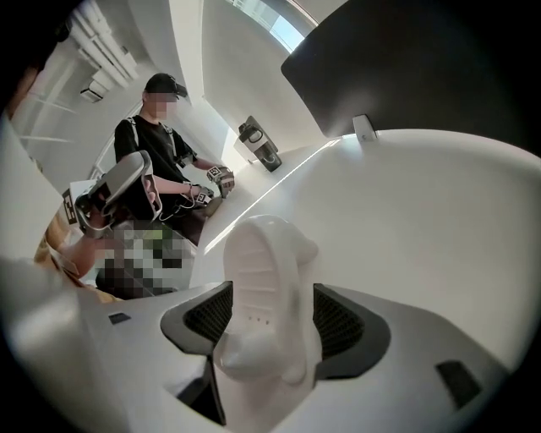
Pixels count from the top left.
farthest of the spot at column 230, row 219 and the spot at column 295, row 220: spot at column 230, row 219
3D dist the spot at column 295, row 220 to the spot at column 230, row 219 (centimetres): 30.0
far object the spot at column 376, row 203 vs the spot at column 322, row 199: spot at column 322, row 199
camera-nearest of the spot at column 316, row 221 and the spot at column 222, row 118: spot at column 316, row 221
